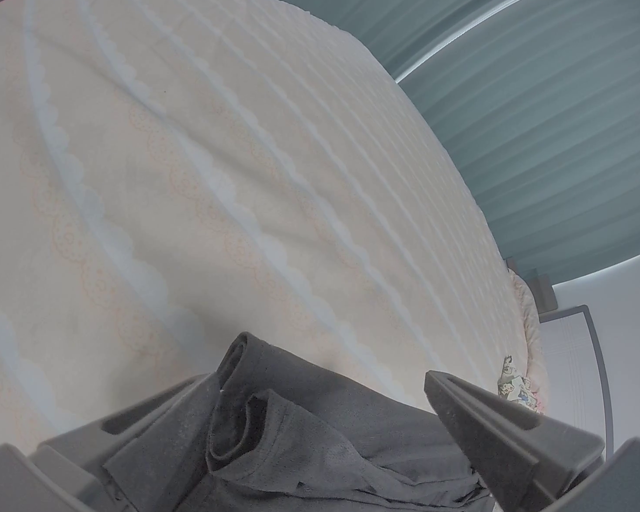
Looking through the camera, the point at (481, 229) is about eighty-one centimetres away.
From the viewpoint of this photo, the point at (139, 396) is eight centimetres away.
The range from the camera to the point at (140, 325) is nine centimetres.
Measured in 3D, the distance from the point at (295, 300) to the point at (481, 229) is ninety-five centimetres.
